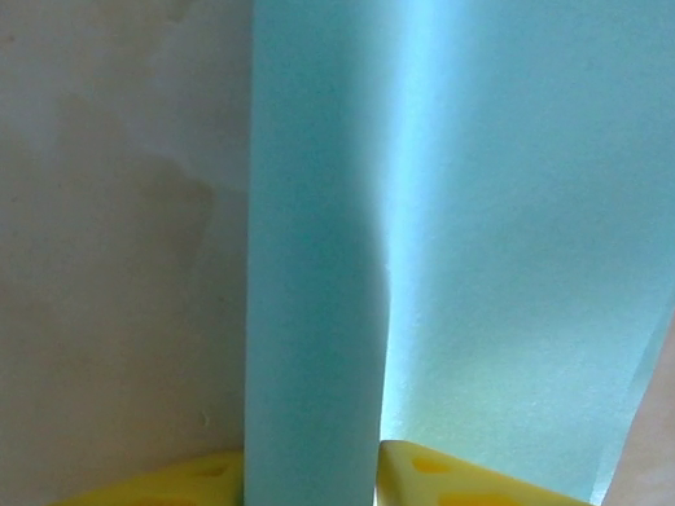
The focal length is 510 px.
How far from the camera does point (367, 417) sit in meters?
0.070

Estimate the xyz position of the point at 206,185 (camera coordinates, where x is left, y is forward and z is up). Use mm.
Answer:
(19, 72, 9)

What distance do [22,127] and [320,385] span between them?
50mm

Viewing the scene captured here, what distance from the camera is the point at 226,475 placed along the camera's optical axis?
0.241ft

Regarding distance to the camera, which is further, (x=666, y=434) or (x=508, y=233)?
(x=666, y=434)

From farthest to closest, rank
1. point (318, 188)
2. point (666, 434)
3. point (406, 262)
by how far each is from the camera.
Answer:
point (666, 434)
point (406, 262)
point (318, 188)

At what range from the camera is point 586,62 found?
3.24 inches

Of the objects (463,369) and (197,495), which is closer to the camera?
(197,495)

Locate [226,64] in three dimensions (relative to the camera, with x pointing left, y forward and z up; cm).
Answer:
(1.5, 6.8, 2.5)

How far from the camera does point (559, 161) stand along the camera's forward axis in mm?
86

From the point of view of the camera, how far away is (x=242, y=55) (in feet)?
0.225

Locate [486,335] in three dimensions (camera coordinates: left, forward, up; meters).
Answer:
(-0.027, 0.092, -0.015)

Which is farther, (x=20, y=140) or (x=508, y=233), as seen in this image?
(x=508, y=233)

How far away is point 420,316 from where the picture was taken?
8.7cm

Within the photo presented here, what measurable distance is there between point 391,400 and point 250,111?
0.054 m

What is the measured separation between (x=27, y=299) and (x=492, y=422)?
0.274ft

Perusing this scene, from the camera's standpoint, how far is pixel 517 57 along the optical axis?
7.9 centimetres

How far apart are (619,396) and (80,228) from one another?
4.22 inches

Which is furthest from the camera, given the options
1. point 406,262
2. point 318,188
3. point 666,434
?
point 666,434

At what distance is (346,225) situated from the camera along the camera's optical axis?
0.206 feet

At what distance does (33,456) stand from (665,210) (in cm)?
11.6

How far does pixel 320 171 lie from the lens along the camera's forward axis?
6.1 centimetres
